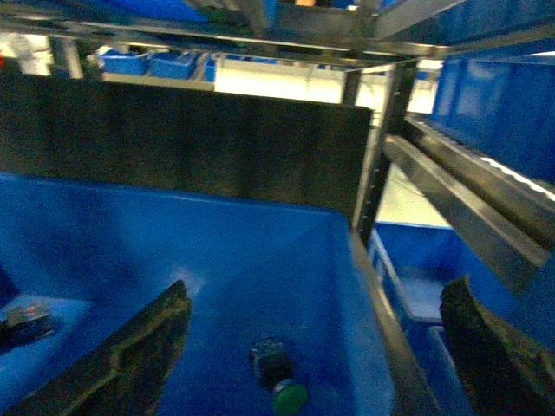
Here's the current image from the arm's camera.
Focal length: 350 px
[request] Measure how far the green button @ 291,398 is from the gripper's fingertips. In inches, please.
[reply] 10.5
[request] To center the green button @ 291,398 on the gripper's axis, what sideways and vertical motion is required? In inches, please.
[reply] 0.1 left and 9.5 down
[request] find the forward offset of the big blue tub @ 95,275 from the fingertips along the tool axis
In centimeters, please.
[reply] 24.6
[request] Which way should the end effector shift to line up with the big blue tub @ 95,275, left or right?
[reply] left
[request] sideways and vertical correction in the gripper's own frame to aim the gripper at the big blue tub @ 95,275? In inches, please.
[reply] 9.4 left and 8.3 down
